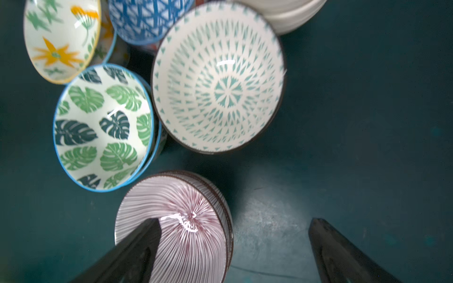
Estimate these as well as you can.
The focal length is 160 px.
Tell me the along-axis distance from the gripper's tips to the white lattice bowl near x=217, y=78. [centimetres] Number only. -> 13.3
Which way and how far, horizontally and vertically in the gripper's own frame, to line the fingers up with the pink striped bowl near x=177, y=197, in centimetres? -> left 5.5 / down 3.7
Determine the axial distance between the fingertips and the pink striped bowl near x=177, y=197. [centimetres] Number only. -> 6.1
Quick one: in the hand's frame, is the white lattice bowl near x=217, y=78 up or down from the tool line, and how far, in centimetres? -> up 6.5
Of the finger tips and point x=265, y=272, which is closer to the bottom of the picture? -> point x=265, y=272
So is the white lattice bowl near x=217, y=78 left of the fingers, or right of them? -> left
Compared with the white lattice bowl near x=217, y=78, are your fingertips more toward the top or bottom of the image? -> bottom
